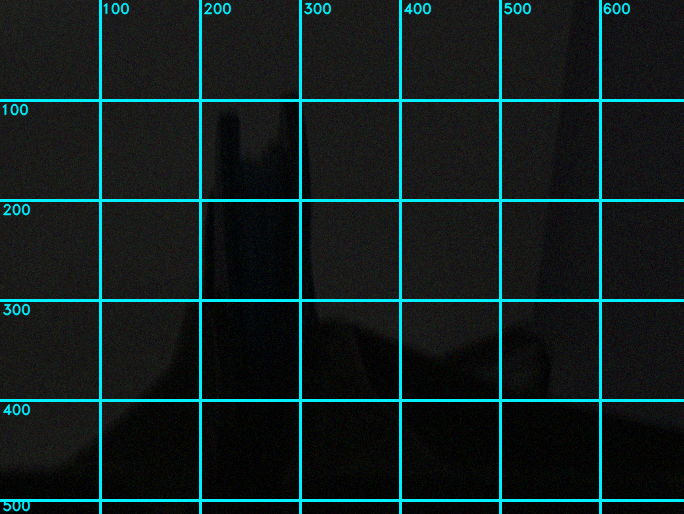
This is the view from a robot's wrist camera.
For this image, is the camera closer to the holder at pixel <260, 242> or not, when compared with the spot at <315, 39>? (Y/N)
Y.
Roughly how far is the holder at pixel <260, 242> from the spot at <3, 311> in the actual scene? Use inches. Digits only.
11.0
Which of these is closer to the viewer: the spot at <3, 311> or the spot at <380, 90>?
spot at <3, 311>
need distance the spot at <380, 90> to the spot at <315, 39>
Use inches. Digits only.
3.0
